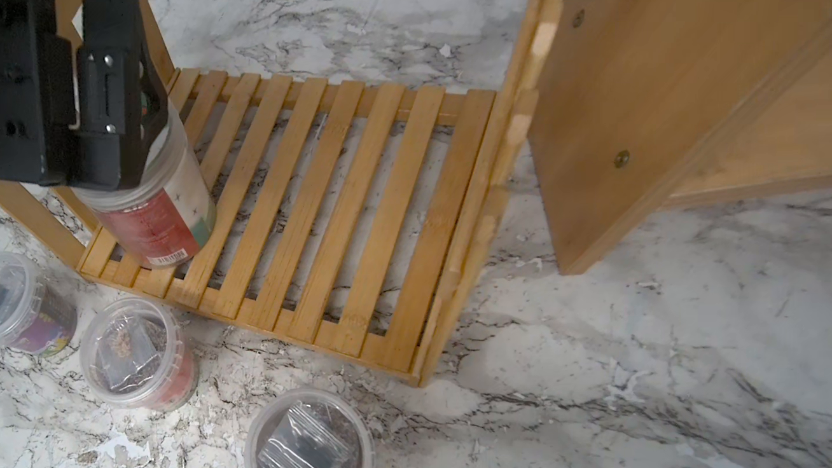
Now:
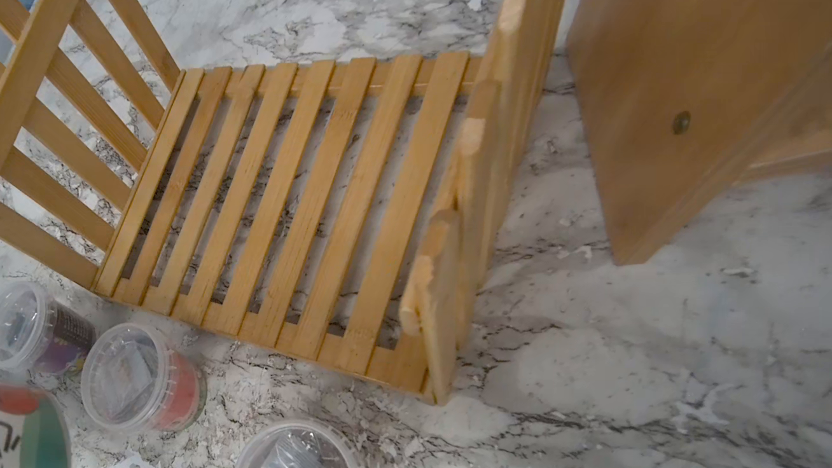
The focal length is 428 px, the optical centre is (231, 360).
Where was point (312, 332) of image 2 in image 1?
[308, 318]
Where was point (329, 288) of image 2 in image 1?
[325, 280]
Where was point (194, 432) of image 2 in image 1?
[186, 413]
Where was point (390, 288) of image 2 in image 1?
[380, 283]
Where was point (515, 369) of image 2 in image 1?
[483, 357]
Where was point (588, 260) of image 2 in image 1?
[539, 269]
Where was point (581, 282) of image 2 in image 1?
[534, 286]
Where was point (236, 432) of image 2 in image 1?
[229, 412]
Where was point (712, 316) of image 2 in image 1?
[631, 318]
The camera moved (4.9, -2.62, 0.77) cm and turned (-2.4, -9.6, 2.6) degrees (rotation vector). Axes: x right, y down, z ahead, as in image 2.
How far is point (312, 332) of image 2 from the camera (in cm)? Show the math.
Same point in image 1: (308, 318)
Lens distortion: small
Corrected for the turn = (308, 318) rotated by (2.4, 9.6, -2.6) degrees = (383, 292)
Disparity in x = 383 - 312 = 71 px
Pixels from centre = 383 - 231 = 152 px
Depth = (focal length × move right - pixels from centre × move ahead) / disparity = (428 × 4.9 - 152 × 0.77) / 71 = (2097.2 - 117.04) / 71 = 1980.16 / 71 = 27.9 cm
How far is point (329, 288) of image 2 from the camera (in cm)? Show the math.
Same point in image 1: (325, 280)
Lens distortion: small
Corrected for the turn = (325, 280) rotated by (2.4, 9.6, -2.6) degrees = (401, 250)
Disparity in x = 401 - 329 = 72 px
Pixels from centre = 401 - 231 = 170 px
Depth = (focal length × move right - pixels from centre × move ahead) / disparity = (428 × 4.9 - 170 × 0.77) / 72 = (2097.2 - 130.9) / 72 = 1966.3 / 72 = 27.3 cm
